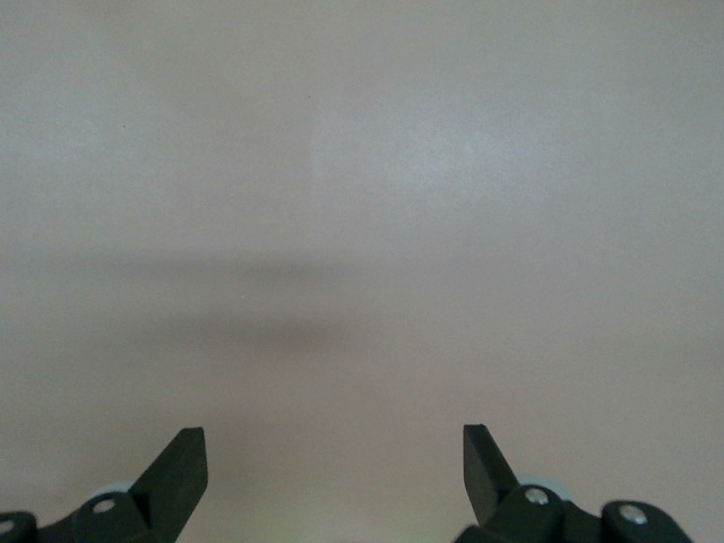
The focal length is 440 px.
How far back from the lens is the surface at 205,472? ~6.8 inches.
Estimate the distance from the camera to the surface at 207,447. ~24.9 inches.
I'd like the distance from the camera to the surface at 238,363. ~24.1 inches.
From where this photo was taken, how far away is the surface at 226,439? ~24.9 inches.
